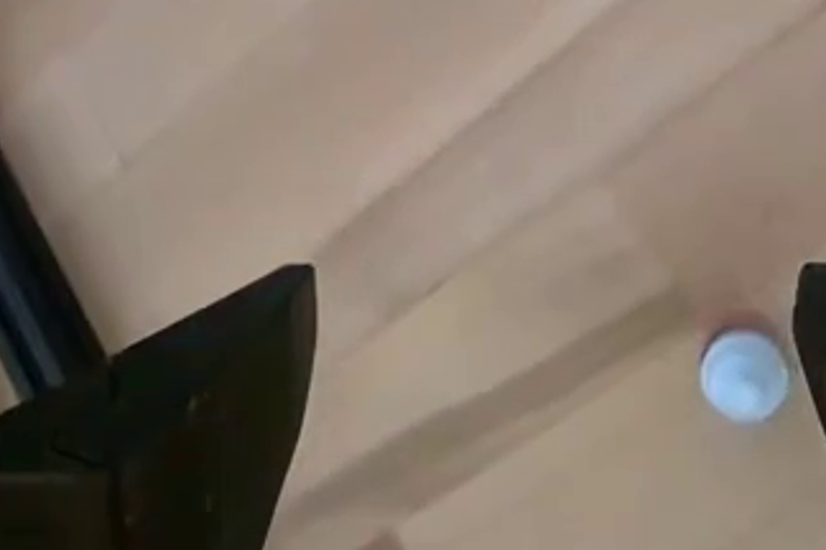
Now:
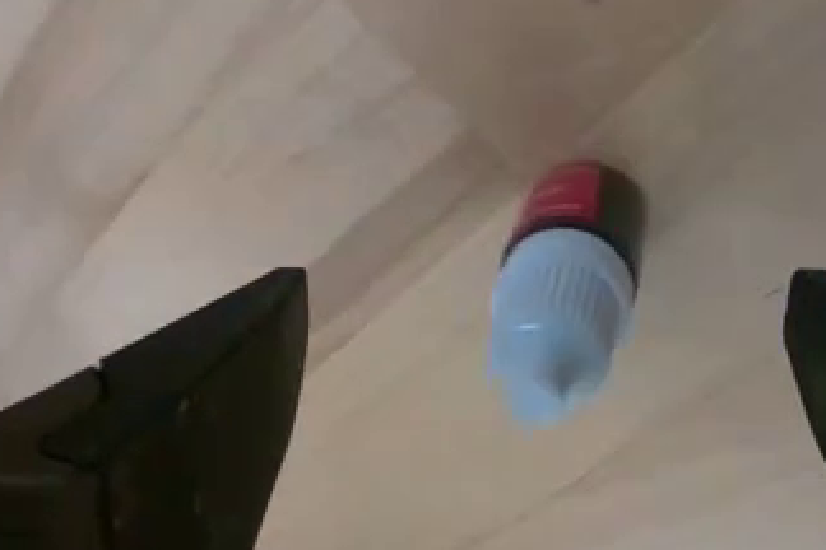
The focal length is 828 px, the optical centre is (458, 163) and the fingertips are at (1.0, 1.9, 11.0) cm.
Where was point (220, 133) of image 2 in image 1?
[501, 263]
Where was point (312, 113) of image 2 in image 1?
[568, 259]
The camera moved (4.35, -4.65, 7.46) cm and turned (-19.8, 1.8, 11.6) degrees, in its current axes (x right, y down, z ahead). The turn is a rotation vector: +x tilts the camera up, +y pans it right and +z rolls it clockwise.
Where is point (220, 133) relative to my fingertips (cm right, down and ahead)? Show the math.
In image 1: (501, 263)
Lens distortion: small
Without the rotation = (501, 263) rotated by (19.8, -1.8, -11.6) degrees = (466, -33)
Shift in x = 466 - 220 = 246 px
Pixels from centre = 466 - 458 = 8 px
Depth = (focal length * move right - pixels from centre * move ahead) / shift = (828 * 4.35 - 8 * 7.46) / 246 = (3601.8 - 59.68) / 246 = 3542.12 / 246 = 14.4 cm
Right of the camera = (x - centre x) * depth / focal length = (220 - 458) * 14.4 / 828 = -4.1 cm
Down from the camera = (y - centre y) * depth / focal length = (133 - 163) * 14.4 / 828 = -0.5 cm
Offset = (right, down, depth) - fingertips = (-4.1, -0.5, 14.4) - (1.0, 1.9, 11.0) = (-5.1, -2.4, 3.4) cm
Between the fingers? no
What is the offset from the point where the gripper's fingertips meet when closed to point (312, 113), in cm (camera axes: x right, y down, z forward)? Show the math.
In image 1: (568, 259)
Lens distortion: small
Without the rotation = (568, 259) rotated by (19.8, -1.8, -11.6) degrees = (532, -51)
Shift in x = 532 - 312 = 220 px
Pixels from centre = 532 - 458 = 74 px
Depth = (focal length * move right - pixels from centre * move ahead) / shift = (828 * 4.35 - 74 * 7.46) / 220 = (3601.8 - 552.04) / 220 = 3049.76 / 220 = 13.9 cm
Right of the camera = (x - centre x) * depth / focal length = (312 - 458) * 13.9 / 828 = -2.5 cm
Down from the camera = (y - centre y) * depth / focal length = (113 - 163) * 13.9 / 828 = -0.8 cm
Offset = (right, down, depth) - fingertips = (-2.5, -0.8, 13.9) - (1.0, 1.9, 11.0) = (-3.5, -2.7, 2.9) cm
Between the fingers? no
